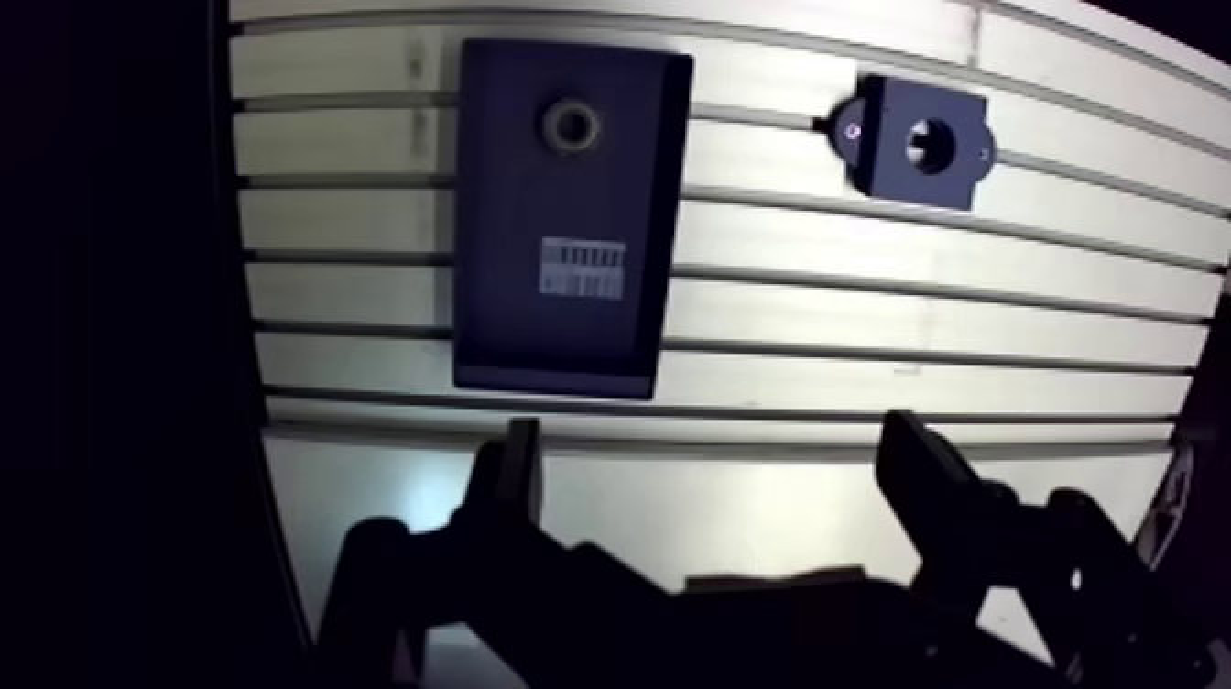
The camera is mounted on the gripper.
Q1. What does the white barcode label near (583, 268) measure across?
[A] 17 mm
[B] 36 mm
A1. [B] 36 mm

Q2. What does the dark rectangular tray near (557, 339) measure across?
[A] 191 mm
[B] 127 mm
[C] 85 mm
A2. [B] 127 mm

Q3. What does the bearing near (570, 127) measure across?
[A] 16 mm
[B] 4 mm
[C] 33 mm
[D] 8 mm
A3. [C] 33 mm

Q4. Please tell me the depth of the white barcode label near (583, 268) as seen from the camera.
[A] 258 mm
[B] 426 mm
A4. [B] 426 mm

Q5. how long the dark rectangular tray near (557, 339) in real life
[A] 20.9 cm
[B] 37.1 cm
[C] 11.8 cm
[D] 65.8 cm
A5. [A] 20.9 cm

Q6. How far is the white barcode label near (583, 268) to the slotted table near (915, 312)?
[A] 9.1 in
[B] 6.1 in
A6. [A] 9.1 in

